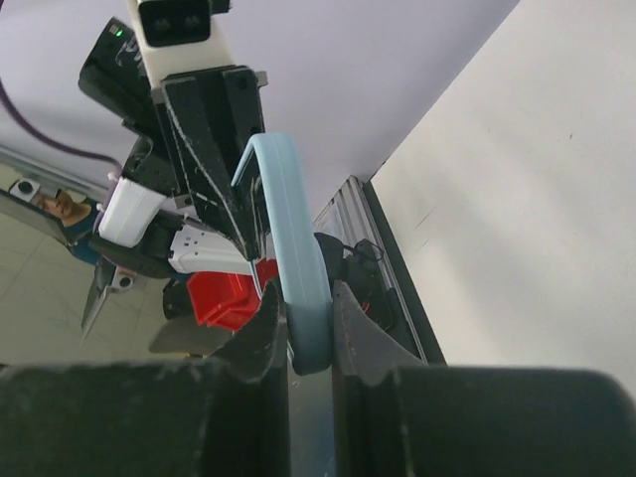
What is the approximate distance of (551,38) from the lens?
0.523m

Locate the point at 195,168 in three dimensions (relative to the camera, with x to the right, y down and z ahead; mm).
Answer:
(-85, -52, 267)

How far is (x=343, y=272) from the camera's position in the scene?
1.971ft

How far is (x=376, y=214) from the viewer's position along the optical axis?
724 millimetres

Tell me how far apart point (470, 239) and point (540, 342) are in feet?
0.534

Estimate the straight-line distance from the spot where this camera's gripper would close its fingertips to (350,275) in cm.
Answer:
46.2

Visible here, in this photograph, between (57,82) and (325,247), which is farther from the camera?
(57,82)

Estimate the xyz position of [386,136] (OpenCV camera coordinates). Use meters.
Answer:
(0.142, -0.227, 0.819)

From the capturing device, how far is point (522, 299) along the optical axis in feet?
1.364

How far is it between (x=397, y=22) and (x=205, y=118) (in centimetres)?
56.7

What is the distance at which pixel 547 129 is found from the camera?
1.543 ft

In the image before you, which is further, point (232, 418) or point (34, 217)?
point (34, 217)

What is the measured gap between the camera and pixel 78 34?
60.7 cm

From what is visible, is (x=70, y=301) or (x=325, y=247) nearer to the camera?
(x=325, y=247)

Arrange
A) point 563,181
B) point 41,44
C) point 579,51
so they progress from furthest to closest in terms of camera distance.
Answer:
point 41,44, point 579,51, point 563,181

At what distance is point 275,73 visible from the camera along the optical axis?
71.3cm

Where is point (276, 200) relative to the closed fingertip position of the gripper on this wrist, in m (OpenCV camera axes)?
(-0.012, -0.031, -0.029)

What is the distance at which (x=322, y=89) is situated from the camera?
74.1cm

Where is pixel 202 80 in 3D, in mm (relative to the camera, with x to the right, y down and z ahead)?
(-76, -107, 252)

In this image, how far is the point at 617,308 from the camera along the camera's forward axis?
1.107ft

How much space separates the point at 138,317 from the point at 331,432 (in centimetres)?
230.7

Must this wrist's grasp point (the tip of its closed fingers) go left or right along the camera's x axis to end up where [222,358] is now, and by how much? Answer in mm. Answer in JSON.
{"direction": "left", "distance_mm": 18}

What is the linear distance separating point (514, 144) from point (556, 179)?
9.3 centimetres

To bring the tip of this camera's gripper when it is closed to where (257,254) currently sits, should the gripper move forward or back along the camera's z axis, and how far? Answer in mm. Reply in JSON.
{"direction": "forward", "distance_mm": 94}

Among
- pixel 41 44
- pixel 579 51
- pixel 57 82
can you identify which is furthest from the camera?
pixel 57 82

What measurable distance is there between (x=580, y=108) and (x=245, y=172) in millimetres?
417

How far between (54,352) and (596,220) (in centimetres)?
264.7
